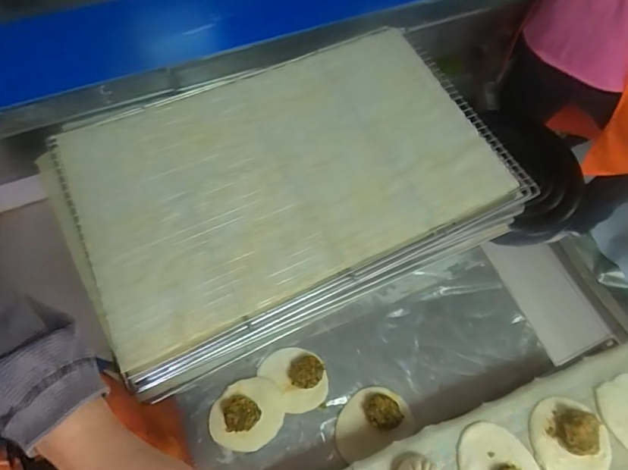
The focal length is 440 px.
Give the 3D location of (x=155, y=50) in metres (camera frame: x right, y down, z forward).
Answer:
(-0.311, -0.363, 0.860)

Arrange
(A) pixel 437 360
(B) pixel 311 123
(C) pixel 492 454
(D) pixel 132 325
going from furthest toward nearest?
(B) pixel 311 123 → (A) pixel 437 360 → (D) pixel 132 325 → (C) pixel 492 454

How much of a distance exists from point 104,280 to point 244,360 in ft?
0.70

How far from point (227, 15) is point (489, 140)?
521mm

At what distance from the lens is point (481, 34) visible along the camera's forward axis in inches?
37.40

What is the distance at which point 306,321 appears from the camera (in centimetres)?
62.4

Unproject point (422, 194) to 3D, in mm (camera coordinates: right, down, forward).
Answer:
(156, -58, 627)

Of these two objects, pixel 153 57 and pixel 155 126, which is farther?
pixel 153 57

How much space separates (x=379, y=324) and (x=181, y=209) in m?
0.33

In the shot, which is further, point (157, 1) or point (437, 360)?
point (157, 1)

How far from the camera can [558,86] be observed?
1.03 m

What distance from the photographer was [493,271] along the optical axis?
667 mm

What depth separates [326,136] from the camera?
0.67 meters

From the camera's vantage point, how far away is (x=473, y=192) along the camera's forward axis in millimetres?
632

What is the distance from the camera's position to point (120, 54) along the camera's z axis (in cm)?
84.5

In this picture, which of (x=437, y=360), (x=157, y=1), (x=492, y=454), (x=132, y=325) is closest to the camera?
(x=492, y=454)

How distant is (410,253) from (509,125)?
46.9cm

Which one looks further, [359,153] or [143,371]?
[359,153]

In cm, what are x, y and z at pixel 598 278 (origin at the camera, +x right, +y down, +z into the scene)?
(89.3, 13.7, 137.3)

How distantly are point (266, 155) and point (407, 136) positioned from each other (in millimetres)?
216

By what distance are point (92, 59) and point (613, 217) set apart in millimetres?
1538

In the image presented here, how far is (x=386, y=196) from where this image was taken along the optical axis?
0.62 m

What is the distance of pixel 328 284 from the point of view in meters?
0.57
